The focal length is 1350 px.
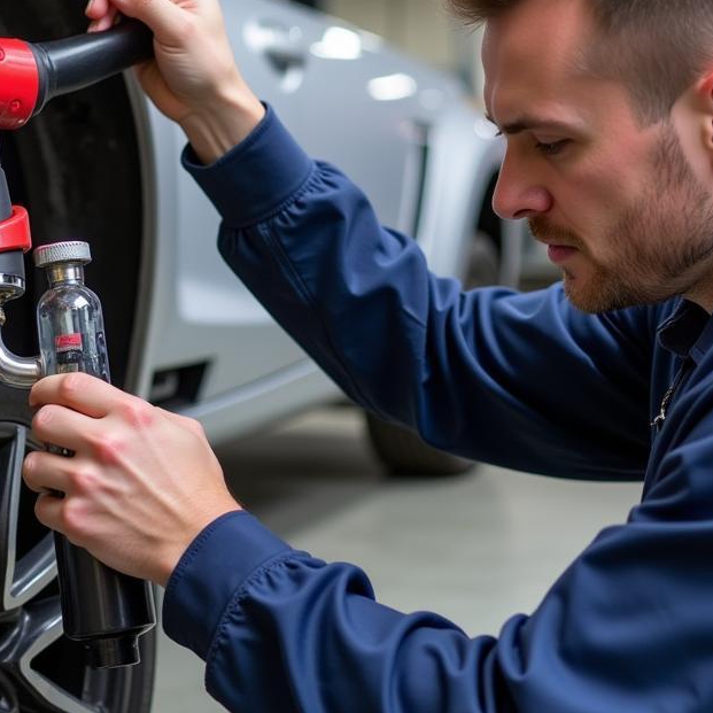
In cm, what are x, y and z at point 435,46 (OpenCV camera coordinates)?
(110, -429, 1847)

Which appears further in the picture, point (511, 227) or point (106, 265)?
point (511, 227)

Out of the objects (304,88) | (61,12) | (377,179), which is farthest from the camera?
(377,179)

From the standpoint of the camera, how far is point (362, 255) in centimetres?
142

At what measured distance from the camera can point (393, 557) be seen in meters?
2.76

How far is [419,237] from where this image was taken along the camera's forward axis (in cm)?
284

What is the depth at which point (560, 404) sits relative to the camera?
1.45 m

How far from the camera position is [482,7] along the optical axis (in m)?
1.06

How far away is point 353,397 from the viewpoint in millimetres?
1545

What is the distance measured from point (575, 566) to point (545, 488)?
2.68 metres

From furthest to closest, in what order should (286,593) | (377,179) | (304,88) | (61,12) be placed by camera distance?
(377,179)
(304,88)
(61,12)
(286,593)

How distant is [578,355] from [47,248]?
0.63 m

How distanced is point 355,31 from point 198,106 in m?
1.29

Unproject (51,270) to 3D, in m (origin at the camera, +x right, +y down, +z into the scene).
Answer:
(-0.23, -0.06, 1.01)

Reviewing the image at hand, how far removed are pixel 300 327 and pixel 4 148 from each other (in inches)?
14.5

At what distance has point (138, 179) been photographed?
1.44 m

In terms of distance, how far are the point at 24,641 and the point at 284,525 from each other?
1.83 m

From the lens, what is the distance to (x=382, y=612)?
0.93 meters

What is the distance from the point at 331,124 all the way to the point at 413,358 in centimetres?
87

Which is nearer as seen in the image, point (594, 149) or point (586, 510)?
point (594, 149)

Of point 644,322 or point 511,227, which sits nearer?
point 644,322

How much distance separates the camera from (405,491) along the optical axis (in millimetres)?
3446

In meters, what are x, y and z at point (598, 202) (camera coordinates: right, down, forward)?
(0.18, -0.12, 1.01)
